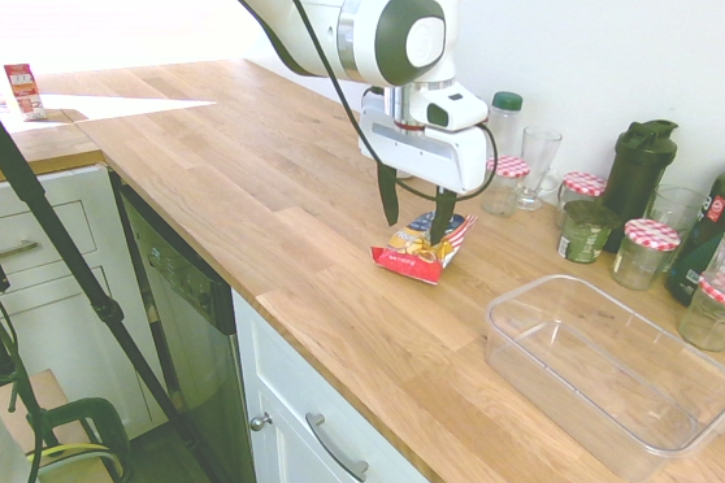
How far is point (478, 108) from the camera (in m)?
0.589
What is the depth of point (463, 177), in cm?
60.5
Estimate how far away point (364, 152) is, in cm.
71.6
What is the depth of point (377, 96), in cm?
67.4
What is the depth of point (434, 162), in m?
0.631
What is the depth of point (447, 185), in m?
0.632
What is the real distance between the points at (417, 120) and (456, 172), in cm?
7.7
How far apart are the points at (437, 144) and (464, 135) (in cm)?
4.4
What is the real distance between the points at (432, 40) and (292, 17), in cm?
14.3
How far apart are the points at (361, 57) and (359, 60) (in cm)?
0.5
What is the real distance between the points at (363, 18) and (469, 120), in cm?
16.6
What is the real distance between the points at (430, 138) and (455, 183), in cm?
6.3
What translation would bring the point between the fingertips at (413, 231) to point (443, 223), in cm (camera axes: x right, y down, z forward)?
4.0, -0.4, -4.8
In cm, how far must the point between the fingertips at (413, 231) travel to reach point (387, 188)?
7.3
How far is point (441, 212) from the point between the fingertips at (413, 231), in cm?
8.1
